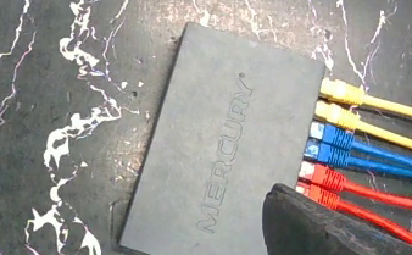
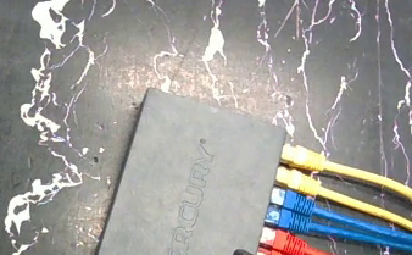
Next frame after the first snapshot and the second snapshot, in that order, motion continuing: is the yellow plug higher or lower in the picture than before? Lower
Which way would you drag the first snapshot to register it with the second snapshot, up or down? Down
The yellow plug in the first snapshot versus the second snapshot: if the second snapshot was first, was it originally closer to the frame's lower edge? Yes
